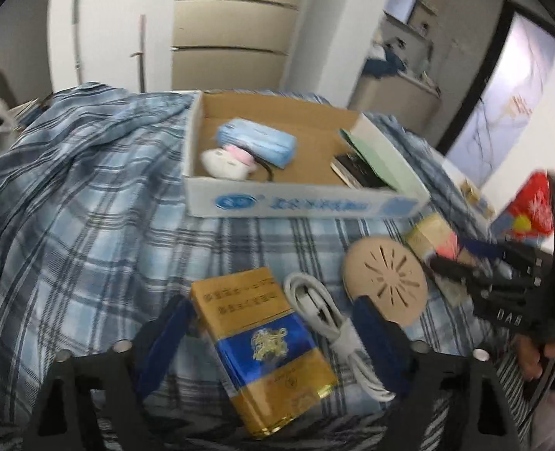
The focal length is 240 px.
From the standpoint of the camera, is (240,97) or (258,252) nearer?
(258,252)

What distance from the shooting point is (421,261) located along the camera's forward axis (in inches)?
7.57

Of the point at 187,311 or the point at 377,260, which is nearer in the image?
the point at 187,311

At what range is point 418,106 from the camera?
53.05 inches

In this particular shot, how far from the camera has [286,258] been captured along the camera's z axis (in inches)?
6.91

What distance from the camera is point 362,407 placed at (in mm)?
112

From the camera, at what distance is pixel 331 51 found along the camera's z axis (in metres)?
0.98

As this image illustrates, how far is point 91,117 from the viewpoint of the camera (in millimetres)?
221

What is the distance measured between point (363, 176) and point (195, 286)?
0.20 m

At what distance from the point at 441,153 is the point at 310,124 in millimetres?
1949

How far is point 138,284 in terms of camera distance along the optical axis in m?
0.13

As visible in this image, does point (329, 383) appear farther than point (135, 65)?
No

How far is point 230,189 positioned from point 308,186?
5.6cm

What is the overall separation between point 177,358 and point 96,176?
194 mm

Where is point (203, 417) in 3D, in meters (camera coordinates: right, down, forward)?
(-0.037, 0.097, 0.086)

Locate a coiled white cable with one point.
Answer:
(329, 324)

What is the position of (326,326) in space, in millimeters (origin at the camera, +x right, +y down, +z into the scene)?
(31, 63, 137)

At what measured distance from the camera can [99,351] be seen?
0.10 metres
